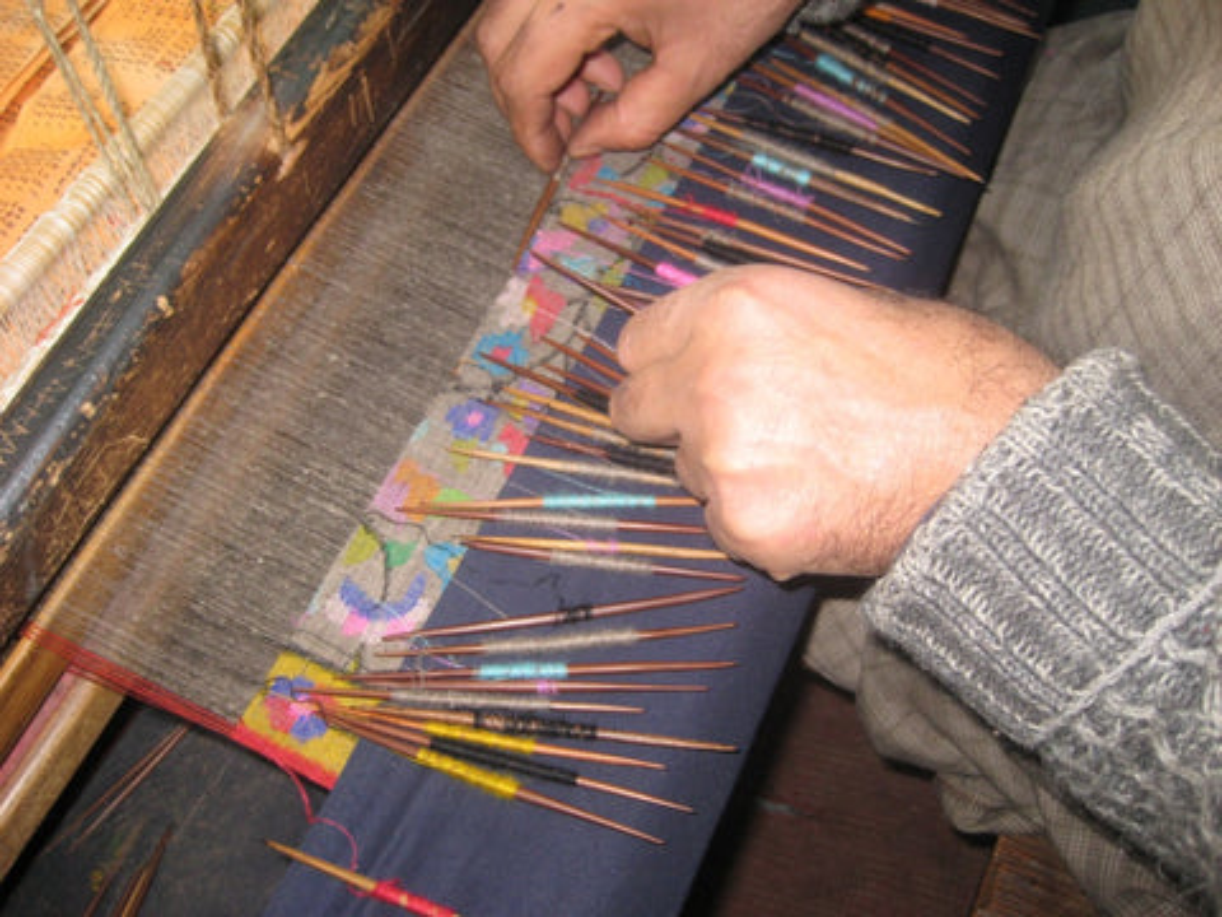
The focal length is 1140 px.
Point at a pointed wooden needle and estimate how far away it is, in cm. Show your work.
Position in the image: (558, 729)
Edges: (385, 709), (737, 750)
Size in pixels = √((737 - 385)² + (750 - 709)²) = 354 px
Real size ≈ 9.3 cm
Depth = focal length · real size / size in pixels = 1140 · 9.3 / 354 = 29.9 cm
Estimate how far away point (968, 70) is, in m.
0.405
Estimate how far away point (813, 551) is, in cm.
28.3
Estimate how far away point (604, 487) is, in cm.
32.7
